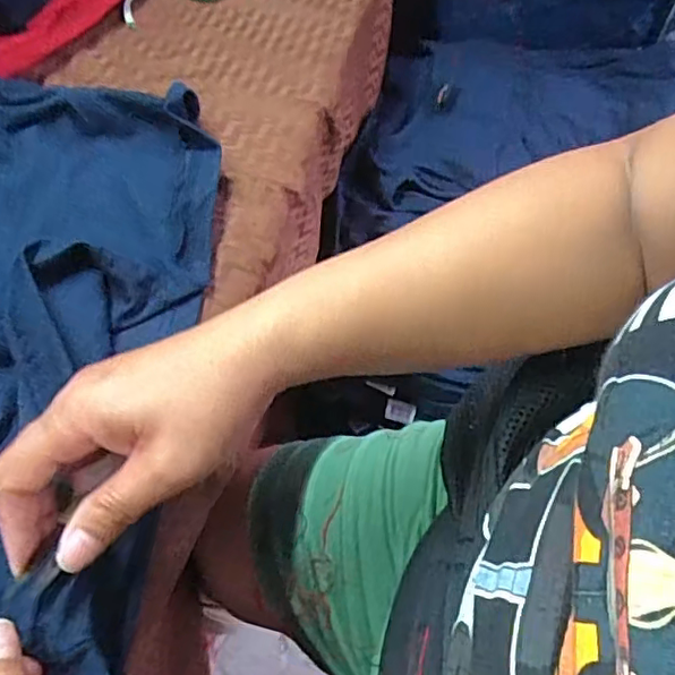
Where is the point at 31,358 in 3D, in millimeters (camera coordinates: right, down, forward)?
(-159, 11, 339)

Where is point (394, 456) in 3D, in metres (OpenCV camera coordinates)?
(0.039, 0.081, 0.441)

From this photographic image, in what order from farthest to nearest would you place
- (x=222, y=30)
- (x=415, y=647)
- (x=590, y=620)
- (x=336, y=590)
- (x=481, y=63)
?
(x=481, y=63) > (x=222, y=30) > (x=336, y=590) > (x=415, y=647) > (x=590, y=620)

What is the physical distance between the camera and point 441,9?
1046 mm

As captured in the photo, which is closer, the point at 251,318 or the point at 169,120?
the point at 251,318

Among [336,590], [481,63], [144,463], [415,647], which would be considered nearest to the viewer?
[144,463]

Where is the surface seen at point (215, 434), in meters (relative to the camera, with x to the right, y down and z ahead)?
(-0.048, 0.038, 0.256)

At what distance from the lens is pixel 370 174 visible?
663 mm

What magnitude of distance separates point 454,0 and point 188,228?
2.703ft

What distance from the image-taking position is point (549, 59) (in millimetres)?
887

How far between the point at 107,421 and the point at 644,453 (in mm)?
186

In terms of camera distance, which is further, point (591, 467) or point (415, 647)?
point (415, 647)

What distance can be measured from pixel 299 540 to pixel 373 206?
329 mm

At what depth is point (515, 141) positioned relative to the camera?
73.9 centimetres

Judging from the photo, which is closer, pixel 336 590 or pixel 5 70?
pixel 336 590

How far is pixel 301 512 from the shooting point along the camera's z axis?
45.9 cm

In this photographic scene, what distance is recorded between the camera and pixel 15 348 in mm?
340

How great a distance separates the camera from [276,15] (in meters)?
0.626

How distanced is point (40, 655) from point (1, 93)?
14.48 inches

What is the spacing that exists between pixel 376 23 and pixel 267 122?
1.005 feet

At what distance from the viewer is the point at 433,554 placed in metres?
0.330

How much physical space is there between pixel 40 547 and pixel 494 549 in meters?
0.185

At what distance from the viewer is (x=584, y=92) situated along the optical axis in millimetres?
860
